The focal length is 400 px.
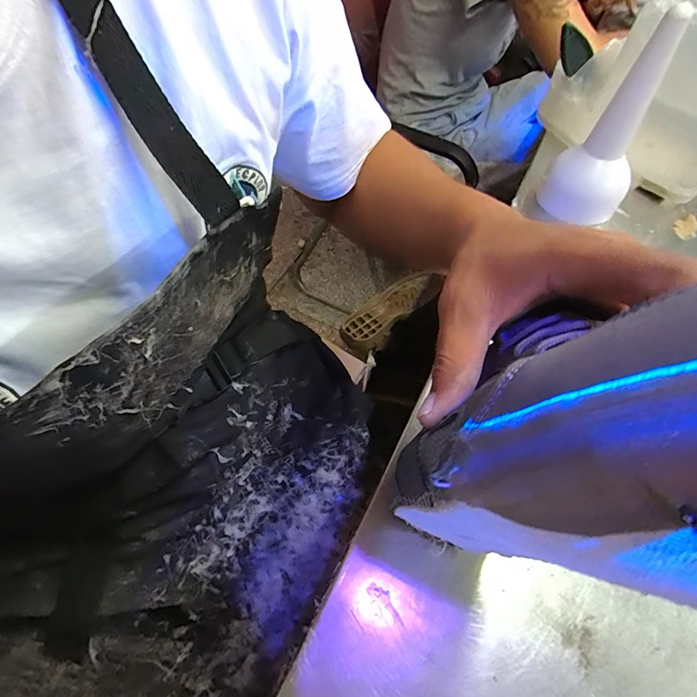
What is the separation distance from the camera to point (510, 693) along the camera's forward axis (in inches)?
9.02

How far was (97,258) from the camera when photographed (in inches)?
7.82

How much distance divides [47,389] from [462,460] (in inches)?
6.13

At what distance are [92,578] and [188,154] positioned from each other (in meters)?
0.327

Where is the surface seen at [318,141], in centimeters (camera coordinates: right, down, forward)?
(-2.3, -15.7, 30.2)

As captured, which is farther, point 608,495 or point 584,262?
point 584,262

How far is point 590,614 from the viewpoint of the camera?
0.821 ft

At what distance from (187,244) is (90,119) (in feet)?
0.253

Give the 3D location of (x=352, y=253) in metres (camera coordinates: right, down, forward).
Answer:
(0.013, -0.340, 1.425)

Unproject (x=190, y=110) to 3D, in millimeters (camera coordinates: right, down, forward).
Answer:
(-78, -117, 197)

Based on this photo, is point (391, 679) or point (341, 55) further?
point (341, 55)

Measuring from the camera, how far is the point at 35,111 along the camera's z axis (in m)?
0.158

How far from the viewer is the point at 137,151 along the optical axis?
19.4cm

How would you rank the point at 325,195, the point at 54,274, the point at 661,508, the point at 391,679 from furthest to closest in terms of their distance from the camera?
the point at 325,195
the point at 391,679
the point at 54,274
the point at 661,508

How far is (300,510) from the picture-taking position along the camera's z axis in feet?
1.267

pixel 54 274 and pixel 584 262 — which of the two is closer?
pixel 584 262

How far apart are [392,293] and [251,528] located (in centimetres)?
59.1

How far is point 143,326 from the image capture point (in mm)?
178

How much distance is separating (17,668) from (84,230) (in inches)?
13.56

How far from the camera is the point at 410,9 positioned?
75.6 cm

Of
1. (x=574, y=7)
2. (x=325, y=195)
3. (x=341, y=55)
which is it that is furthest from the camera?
(x=574, y=7)

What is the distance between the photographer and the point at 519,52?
39.61 inches

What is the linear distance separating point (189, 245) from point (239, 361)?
14.1cm
